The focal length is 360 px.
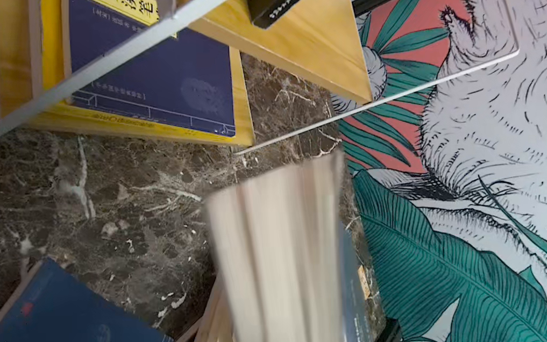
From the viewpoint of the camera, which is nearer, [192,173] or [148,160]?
[148,160]

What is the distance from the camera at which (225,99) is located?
429 millimetres

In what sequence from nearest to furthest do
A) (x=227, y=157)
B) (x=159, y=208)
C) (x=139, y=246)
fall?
(x=139, y=246) < (x=159, y=208) < (x=227, y=157)

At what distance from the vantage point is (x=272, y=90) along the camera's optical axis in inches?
25.64

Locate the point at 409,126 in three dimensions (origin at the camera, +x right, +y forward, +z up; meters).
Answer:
(0.327, 0.845, 0.102)

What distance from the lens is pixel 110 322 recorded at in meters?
0.307

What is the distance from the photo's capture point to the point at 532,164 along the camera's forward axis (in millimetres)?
709

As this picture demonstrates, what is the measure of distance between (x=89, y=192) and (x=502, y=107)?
30.58 inches

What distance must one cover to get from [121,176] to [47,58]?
0.406 feet

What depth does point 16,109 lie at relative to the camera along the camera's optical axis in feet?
0.822

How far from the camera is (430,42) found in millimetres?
807

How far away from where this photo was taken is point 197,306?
41.0 cm

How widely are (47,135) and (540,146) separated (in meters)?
0.829

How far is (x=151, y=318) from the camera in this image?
36.3cm

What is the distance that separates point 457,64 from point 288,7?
0.708 meters

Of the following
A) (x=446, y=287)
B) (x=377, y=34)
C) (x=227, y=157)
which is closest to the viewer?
(x=227, y=157)

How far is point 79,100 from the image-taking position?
28.9cm

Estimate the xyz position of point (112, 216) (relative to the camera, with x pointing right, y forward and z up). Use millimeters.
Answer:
(-149, 355, -39)

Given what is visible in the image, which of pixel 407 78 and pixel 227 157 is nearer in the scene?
pixel 227 157

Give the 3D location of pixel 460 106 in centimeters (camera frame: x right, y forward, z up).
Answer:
(42.2, 78.0, 13.6)

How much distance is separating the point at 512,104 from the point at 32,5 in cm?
81.3

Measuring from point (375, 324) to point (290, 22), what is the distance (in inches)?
26.77

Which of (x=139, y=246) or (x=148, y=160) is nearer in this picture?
(x=139, y=246)
